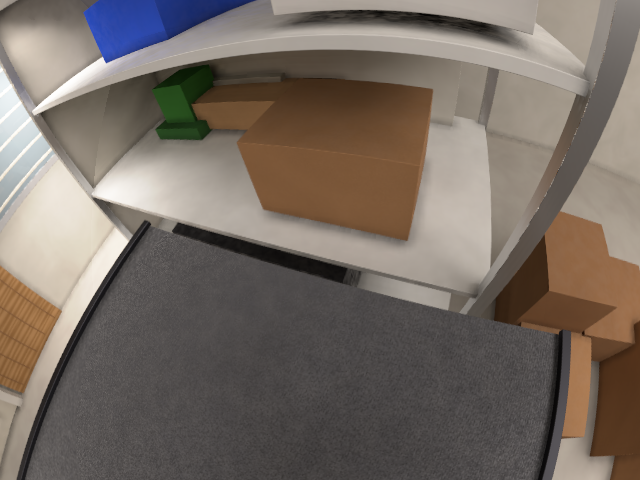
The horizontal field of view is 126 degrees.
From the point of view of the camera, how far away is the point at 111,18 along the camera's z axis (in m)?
0.570

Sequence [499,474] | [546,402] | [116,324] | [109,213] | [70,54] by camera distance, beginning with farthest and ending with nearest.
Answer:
[109,213], [70,54], [116,324], [546,402], [499,474]

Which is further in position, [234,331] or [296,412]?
[234,331]

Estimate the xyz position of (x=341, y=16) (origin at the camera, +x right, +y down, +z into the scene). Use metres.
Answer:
(0.038, -0.396, 0.410)

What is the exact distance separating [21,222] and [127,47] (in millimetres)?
1575

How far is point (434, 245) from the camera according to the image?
0.809 metres

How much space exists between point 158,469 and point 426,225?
0.924 meters

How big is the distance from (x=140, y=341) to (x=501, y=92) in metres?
2.632

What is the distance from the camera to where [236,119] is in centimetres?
126.5

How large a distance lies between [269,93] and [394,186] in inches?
32.73

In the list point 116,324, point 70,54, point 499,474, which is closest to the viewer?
point 499,474

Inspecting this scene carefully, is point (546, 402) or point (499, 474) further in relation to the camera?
point (546, 402)

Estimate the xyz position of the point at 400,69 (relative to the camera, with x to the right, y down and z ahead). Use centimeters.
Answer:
(33.4, -70.8, 103.6)

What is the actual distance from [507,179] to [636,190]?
64.49 inches

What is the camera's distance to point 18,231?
3.960ft

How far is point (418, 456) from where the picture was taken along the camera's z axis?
348 mm

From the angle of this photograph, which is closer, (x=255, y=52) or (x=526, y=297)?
(x=255, y=52)

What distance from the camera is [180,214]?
1037 mm

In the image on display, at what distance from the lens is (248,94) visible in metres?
1.203

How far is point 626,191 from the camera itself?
1.551 m

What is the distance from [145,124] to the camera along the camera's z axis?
1534mm

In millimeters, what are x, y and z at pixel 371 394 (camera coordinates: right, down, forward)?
(84, 251, 422)

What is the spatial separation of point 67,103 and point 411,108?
63.90 inches
